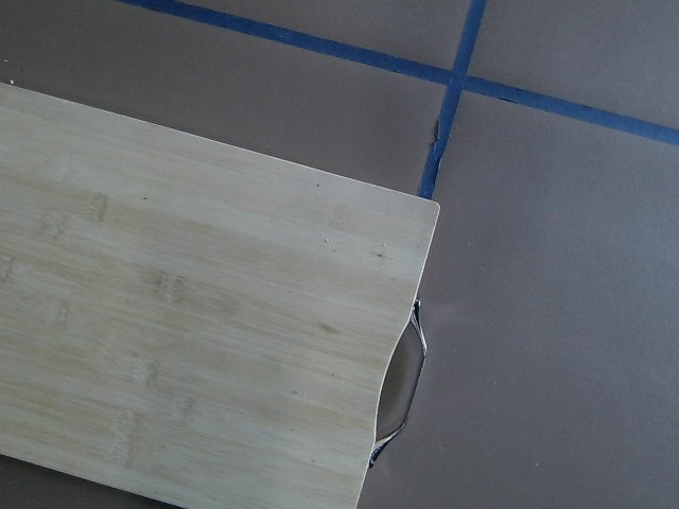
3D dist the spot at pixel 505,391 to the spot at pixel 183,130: 28.3 cm
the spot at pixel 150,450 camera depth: 31.8 cm
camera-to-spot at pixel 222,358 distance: 31.8 cm
